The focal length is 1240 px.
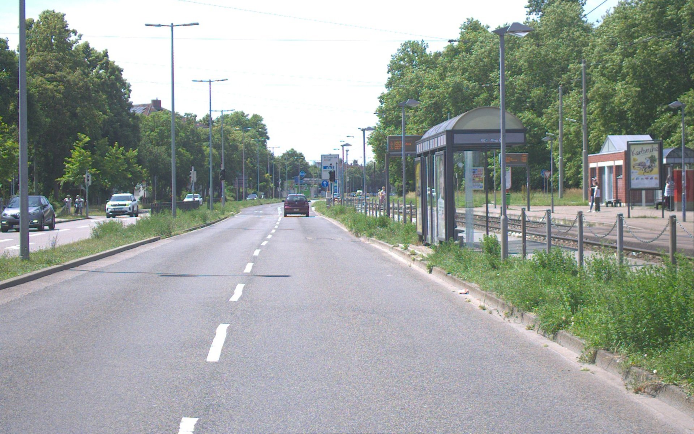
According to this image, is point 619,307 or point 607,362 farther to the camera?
point 619,307

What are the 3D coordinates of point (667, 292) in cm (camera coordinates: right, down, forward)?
(263, 65, 1011)

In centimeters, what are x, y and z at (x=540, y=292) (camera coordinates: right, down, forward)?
(229, 93, 1445)

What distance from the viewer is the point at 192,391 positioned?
31.0 ft

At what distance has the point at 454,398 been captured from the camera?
30.3 ft

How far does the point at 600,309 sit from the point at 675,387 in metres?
3.44

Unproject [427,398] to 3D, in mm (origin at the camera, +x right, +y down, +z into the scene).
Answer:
(622, 1381, 9294)

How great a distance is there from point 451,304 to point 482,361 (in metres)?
5.33

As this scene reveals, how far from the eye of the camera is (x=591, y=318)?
12.2 metres

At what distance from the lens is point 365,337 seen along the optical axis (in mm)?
12829

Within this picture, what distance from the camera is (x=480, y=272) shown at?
19.6 meters

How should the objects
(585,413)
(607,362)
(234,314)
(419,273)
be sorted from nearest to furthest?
(585,413) < (607,362) < (234,314) < (419,273)

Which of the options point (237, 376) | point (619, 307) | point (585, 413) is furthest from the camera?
point (619, 307)

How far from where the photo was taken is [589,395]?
9.39 m

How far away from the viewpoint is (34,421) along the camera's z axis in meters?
8.23

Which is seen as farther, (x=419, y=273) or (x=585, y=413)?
(x=419, y=273)

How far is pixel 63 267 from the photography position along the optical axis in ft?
73.8

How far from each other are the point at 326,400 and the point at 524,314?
609 cm

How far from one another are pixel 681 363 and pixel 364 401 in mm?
2397

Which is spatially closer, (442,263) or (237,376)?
(237,376)

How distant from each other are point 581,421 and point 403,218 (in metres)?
34.5

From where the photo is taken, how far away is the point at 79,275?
21.3 metres

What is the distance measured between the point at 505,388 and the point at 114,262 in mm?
16247
